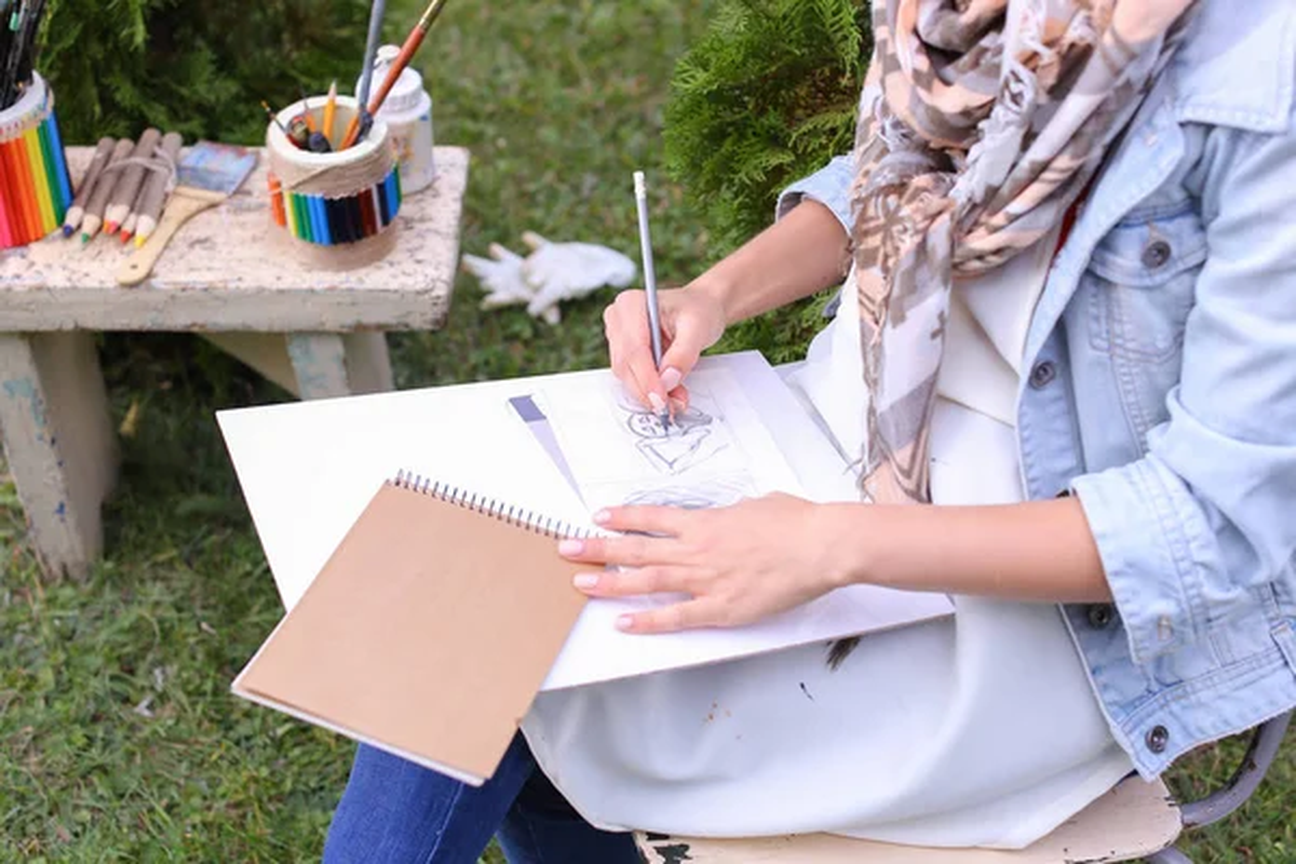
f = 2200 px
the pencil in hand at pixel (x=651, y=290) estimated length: 16 cm
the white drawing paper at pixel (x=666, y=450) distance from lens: 138 cm
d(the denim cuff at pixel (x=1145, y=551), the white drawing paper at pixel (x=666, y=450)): 32 cm
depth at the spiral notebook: 124 cm
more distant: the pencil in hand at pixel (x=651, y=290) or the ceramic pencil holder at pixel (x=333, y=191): the ceramic pencil holder
